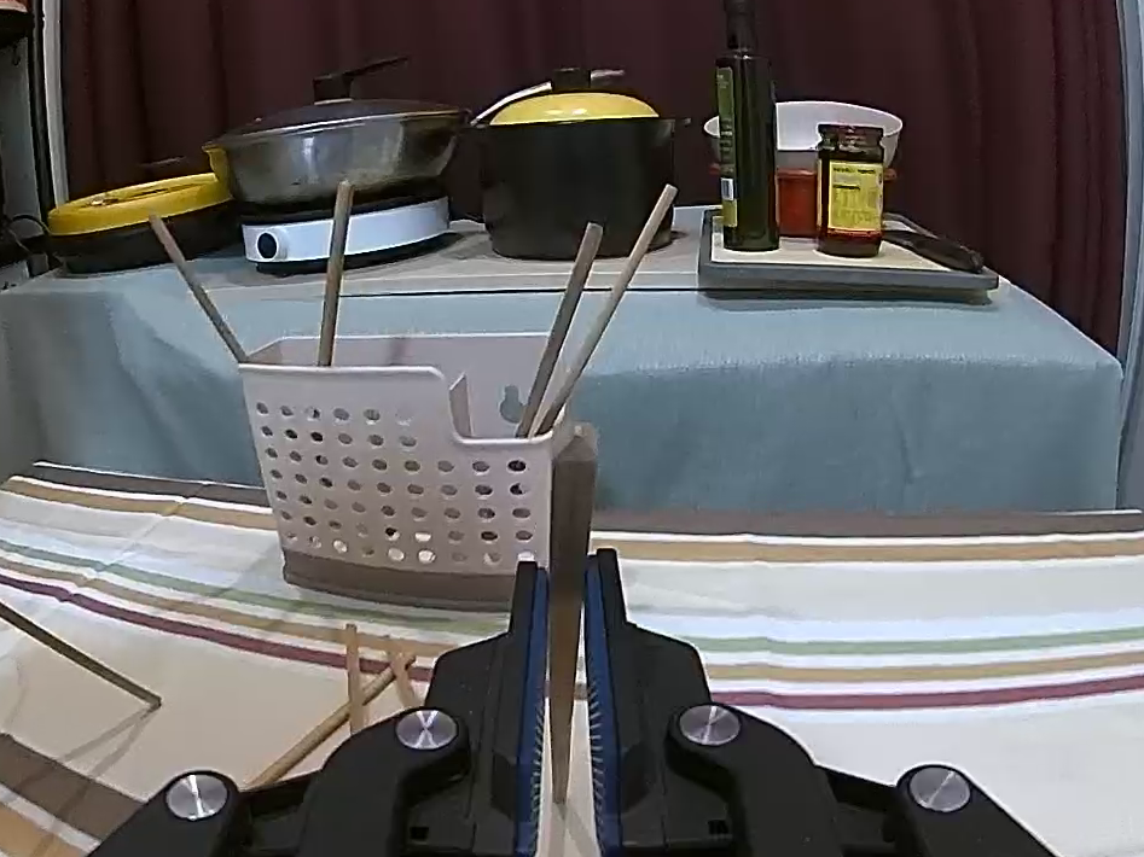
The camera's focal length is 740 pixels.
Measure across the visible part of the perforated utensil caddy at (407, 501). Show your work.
Physical size ≈ 15.7 cm
Edge pixels: (406, 337), (409, 602)
Apparent size = √((409 − 406)² + (602 − 337)²) = 265 px
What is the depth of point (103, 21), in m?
1.03
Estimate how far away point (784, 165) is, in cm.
72.0
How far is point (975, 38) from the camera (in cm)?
85.4
